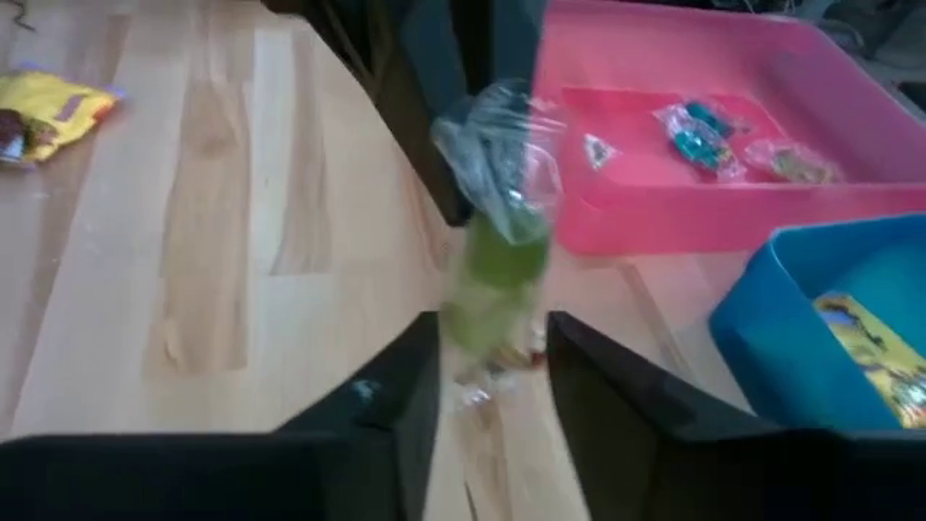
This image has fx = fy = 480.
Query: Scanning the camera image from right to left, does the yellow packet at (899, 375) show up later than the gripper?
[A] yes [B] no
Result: B
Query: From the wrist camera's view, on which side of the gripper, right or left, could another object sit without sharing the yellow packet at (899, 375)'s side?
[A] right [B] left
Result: B
